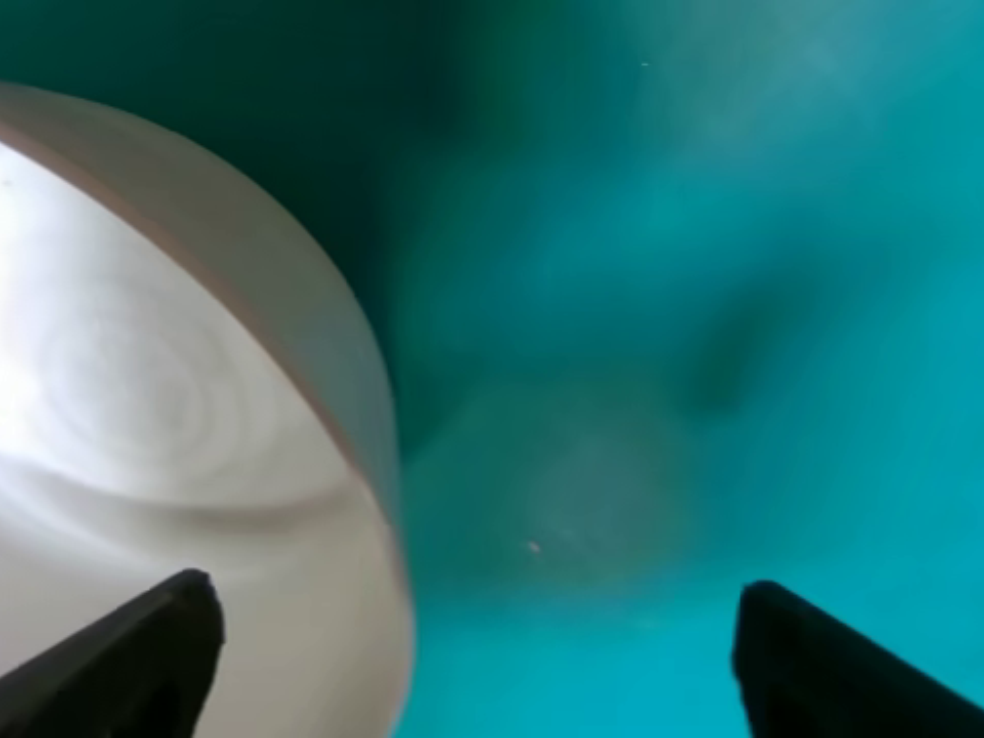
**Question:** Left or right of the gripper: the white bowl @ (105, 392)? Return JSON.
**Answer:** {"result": "left"}

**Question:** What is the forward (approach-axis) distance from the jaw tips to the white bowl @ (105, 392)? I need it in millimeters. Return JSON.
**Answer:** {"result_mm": 27}

